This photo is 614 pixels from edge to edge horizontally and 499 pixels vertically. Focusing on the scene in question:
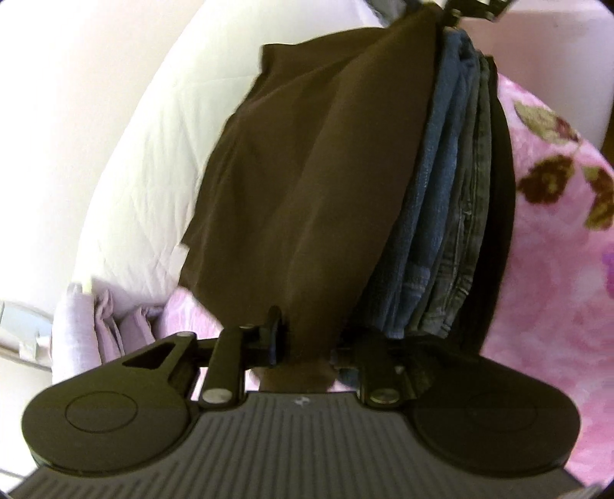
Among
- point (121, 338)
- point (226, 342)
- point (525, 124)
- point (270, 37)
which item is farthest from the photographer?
point (121, 338)

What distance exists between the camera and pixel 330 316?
0.110 meters

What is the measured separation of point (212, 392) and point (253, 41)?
0.434 metres

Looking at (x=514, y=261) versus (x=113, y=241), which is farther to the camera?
(x=113, y=241)

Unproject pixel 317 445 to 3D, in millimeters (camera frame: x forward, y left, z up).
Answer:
(50, -3, -40)

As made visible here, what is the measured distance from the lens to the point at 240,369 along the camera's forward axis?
7.8 centimetres

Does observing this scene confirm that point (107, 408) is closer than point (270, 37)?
Yes

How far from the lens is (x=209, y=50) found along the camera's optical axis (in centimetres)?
32.6

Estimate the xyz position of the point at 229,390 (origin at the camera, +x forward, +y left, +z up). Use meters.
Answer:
(0.066, 0.019, -0.036)

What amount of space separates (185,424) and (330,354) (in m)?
0.069

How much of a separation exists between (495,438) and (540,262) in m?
0.209

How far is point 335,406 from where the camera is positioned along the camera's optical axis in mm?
62

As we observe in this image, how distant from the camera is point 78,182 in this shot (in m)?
0.501

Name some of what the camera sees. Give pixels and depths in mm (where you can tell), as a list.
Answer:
- white quilted cover [153, 153]: 381 mm
- dark brown garment [307, 172]
- pink flowered blanket [556, 268]

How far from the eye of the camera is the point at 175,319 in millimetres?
598

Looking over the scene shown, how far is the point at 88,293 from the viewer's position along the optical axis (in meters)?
0.524

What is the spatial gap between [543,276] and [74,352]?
30.35 inches

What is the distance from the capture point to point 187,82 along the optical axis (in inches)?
13.47
